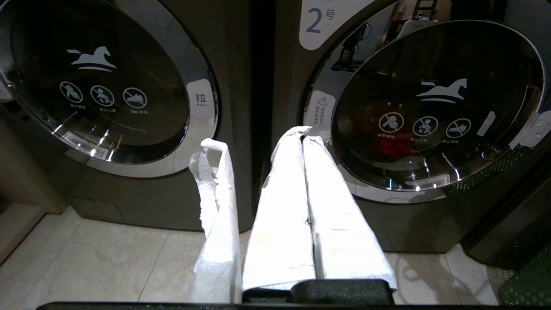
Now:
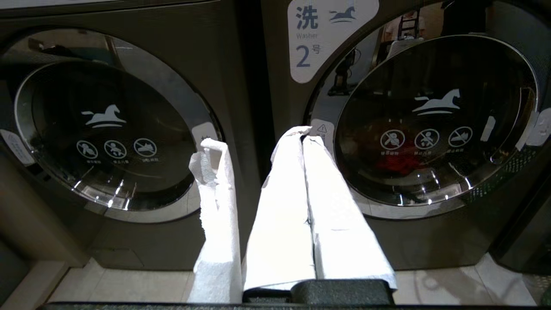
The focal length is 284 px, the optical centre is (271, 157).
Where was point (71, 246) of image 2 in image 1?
[48, 192]
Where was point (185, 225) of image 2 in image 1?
[171, 184]
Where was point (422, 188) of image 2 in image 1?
[411, 175]
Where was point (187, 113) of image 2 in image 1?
[184, 67]
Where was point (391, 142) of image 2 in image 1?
[389, 125]
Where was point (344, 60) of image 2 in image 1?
[354, 33]
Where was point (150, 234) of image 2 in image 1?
[132, 188]
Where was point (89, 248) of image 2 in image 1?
[68, 196]
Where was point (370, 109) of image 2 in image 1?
[374, 88]
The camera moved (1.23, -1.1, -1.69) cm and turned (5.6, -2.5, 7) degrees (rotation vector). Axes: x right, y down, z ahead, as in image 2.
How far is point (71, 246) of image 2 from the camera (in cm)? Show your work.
In image 1: (48, 192)
Lens distortion: small
With the camera's turn undone = (48, 192) rotated by (-5.6, 2.5, -7) degrees = (70, 245)
Shift in x = 70 − 71 = -1 px, too small to triangulate
Depth by eye ≈ 104.3 cm
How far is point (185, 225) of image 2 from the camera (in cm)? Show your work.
In image 1: (171, 184)
Lens distortion: small
With the camera's turn undone = (171, 184) rotated by (-5.6, 2.5, -7) degrees = (189, 223)
Shift in x = 189 − 185 = 4 px, too small to triangulate
Depth by eye ≈ 88.8 cm
